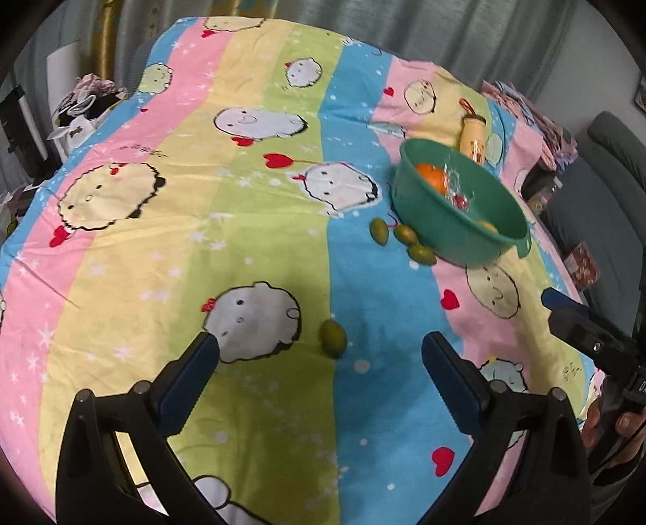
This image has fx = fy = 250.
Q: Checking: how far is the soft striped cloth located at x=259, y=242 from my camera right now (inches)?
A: It's roughly 8.6 inches from the lens.
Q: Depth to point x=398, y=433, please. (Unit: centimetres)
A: Around 14.0 centimetres.
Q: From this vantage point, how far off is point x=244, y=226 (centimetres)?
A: Around 22.4 centimetres.
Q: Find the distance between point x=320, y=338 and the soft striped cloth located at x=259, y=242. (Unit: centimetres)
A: roughly 10.2 centimetres
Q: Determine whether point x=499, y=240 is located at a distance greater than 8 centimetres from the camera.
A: yes
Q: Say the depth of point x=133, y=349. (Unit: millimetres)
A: Estimated at 131 millimetres.
